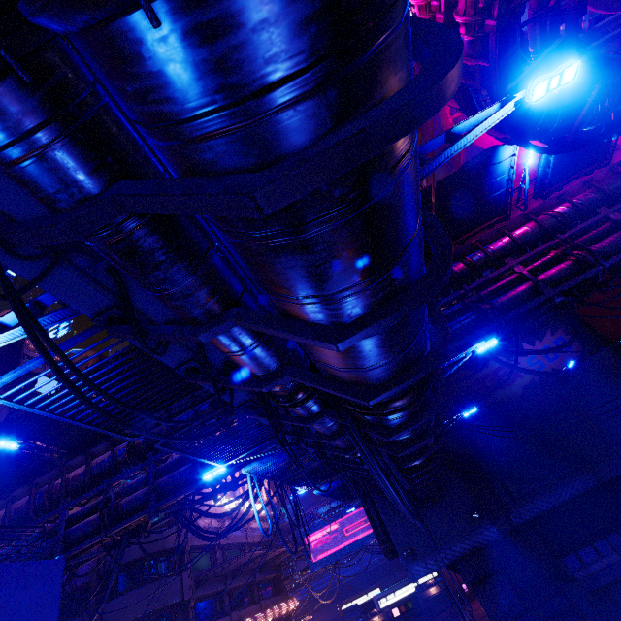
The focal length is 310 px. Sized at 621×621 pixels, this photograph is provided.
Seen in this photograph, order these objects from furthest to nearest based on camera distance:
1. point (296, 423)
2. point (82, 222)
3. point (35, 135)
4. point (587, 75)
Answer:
1. point (587, 75)
2. point (296, 423)
3. point (82, 222)
4. point (35, 135)

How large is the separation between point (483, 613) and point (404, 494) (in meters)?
46.5

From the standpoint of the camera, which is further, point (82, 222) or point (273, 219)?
point (82, 222)

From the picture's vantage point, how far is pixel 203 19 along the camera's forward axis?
3.70 feet

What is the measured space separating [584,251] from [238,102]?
60.1 feet

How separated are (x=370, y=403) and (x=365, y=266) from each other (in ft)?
7.05

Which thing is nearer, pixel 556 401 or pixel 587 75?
pixel 587 75

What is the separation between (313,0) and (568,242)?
1816 cm

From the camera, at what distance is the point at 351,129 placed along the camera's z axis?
4.78ft

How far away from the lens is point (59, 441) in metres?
16.1

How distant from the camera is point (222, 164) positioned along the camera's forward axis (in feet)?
5.28

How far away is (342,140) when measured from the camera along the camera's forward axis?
1433mm

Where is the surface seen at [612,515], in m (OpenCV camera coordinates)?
(18.25, 12.39, 18.75)

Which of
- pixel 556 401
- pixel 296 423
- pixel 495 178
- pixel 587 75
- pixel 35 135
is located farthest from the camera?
pixel 556 401

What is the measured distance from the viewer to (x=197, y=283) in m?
2.94

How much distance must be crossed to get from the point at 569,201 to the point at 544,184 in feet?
4.78

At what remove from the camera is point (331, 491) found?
17.2 meters

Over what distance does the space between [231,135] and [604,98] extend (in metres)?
15.4

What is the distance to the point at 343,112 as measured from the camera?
1.49 m

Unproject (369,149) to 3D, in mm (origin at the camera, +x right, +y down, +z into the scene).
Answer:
(283, -775, 1499)

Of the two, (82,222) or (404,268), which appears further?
(404,268)

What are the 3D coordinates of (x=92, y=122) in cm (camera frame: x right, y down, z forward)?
(-138, -119, 196)

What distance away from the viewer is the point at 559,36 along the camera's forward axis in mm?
8516
